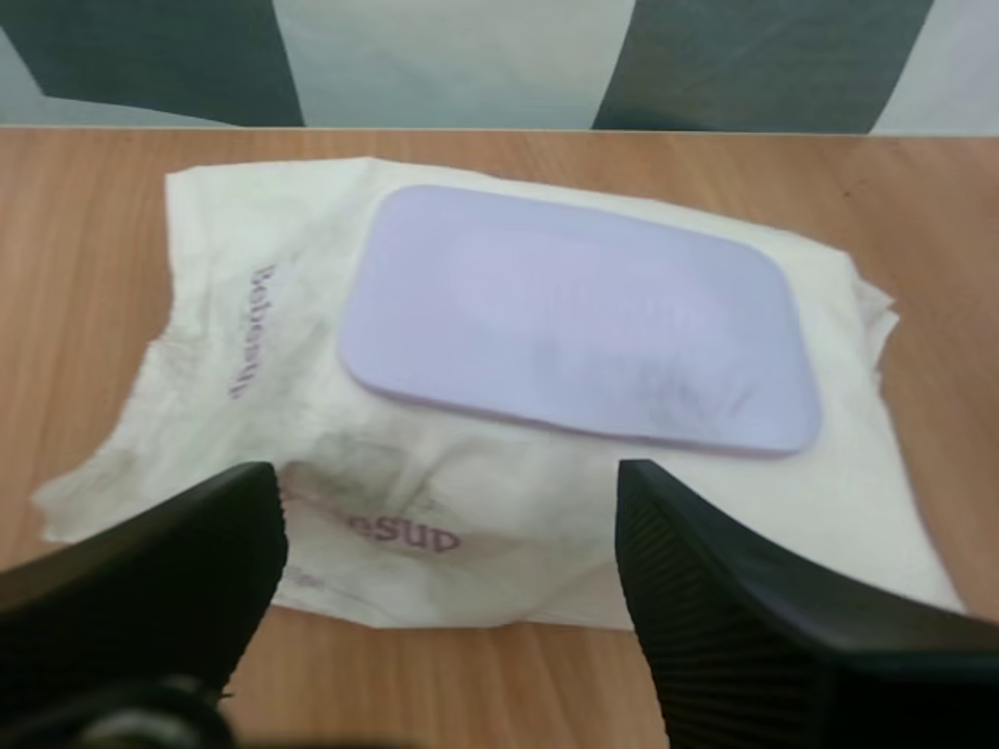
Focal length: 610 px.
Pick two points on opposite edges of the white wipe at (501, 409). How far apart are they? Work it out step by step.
Physical size ~ 19.6 cm
Edges: (145, 359), (903, 467)
Size in the image = sqrt((903 - 145)**2 + (467 - 359)**2) = 766 px
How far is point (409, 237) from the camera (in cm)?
14.5
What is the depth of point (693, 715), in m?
0.076
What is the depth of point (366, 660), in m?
0.165
